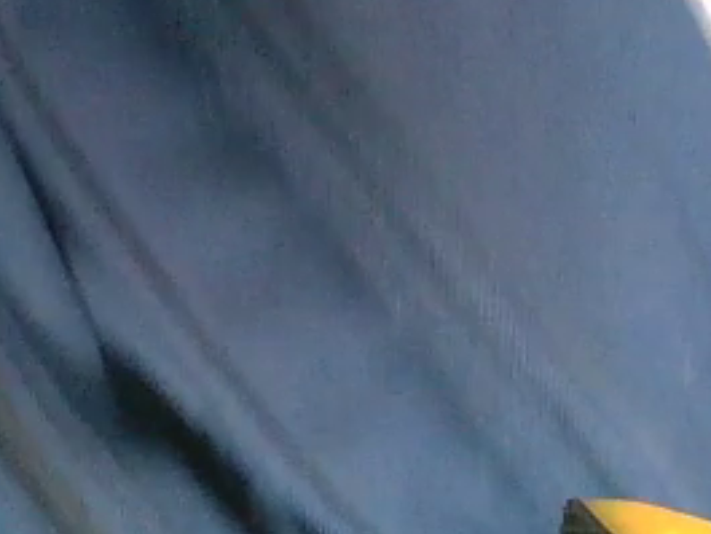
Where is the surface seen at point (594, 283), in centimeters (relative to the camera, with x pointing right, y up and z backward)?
(3.8, -0.2, -17.8)

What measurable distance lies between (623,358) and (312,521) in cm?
5.9

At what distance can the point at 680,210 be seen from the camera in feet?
0.599

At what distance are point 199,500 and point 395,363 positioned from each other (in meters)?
0.038

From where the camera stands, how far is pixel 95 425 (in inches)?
6.14

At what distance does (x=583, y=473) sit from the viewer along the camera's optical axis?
189 millimetres

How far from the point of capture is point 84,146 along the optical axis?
0.460ft

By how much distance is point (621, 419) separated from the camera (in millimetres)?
189

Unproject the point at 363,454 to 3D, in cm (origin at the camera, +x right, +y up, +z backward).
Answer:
(0.1, -3.0, -17.3)

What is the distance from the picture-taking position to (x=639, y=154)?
17.5 centimetres

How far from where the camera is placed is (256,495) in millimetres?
172

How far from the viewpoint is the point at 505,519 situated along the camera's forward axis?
0.188 m

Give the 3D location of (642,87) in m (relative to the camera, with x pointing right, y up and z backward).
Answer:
(0.045, 0.029, -0.172)

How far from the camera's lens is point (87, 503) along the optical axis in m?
0.159
